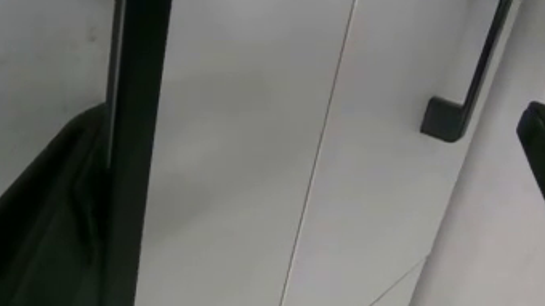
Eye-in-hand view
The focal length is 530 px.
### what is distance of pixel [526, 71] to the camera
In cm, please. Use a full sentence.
Pixel [526, 71] sits 43.7 cm from the camera.

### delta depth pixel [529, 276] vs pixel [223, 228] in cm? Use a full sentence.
The extra depth of pixel [529, 276] over pixel [223, 228] is 26.8 cm.

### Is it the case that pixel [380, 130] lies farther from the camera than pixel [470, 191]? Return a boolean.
False

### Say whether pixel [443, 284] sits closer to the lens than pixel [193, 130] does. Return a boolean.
False

